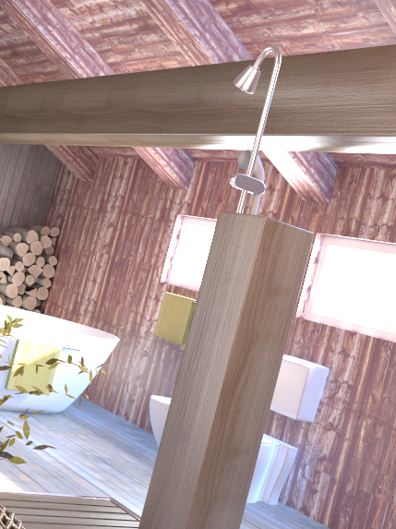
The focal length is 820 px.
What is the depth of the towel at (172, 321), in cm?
639.0
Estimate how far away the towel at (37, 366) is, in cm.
563.2
